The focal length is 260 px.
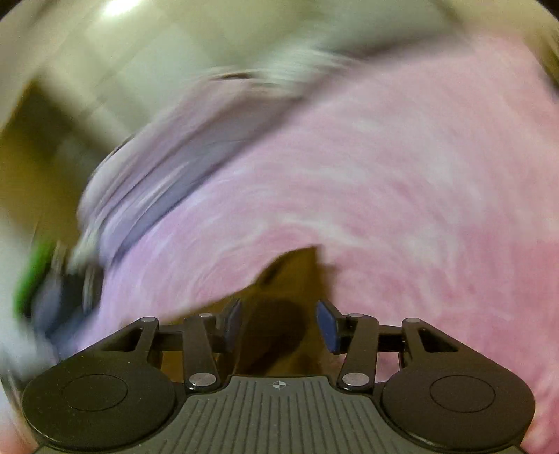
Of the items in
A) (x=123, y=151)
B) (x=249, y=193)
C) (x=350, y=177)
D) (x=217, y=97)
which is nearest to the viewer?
(x=350, y=177)

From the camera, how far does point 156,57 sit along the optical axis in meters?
1.536

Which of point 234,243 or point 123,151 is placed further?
point 123,151

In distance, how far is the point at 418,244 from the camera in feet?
0.719

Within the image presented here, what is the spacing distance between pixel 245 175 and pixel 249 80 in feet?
0.823

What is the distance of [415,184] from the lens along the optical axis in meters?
0.267

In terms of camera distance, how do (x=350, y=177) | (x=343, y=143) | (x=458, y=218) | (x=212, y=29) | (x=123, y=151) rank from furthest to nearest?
(x=212, y=29)
(x=123, y=151)
(x=343, y=143)
(x=350, y=177)
(x=458, y=218)

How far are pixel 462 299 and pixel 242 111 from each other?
25.37 inches

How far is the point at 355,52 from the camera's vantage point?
0.574 m

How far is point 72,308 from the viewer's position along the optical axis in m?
0.627

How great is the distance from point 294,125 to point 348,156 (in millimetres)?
273

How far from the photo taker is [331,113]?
20.84 inches

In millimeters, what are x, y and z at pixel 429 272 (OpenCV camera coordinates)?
(131, 27, 194)

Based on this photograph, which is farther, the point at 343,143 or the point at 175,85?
the point at 175,85

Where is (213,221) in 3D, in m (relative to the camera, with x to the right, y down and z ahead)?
(-0.130, -0.043, 0.532)

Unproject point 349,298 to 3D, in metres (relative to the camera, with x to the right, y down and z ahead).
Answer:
(0.067, 0.052, 0.227)

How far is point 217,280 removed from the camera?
391 millimetres

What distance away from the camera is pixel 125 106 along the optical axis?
5.590ft

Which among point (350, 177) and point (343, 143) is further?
point (343, 143)

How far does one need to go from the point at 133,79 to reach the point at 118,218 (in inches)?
65.39

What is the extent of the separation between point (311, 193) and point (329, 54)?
1.684 feet

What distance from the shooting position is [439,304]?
0.172 m

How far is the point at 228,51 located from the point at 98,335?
2071 mm
